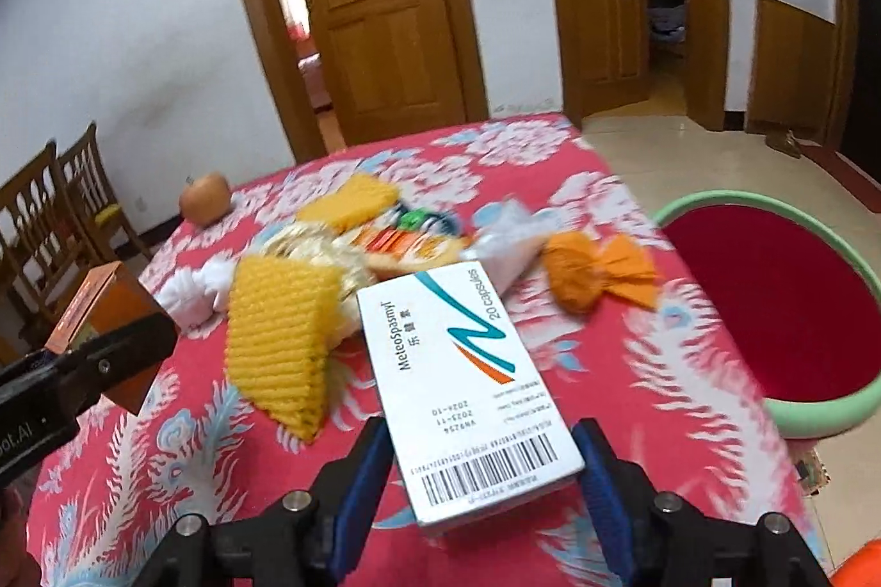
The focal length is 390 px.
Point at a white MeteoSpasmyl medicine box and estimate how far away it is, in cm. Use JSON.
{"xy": [480, 434], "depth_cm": 10.7}
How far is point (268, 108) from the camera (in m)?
1.456
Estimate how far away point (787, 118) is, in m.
1.604
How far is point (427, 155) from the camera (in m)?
0.396
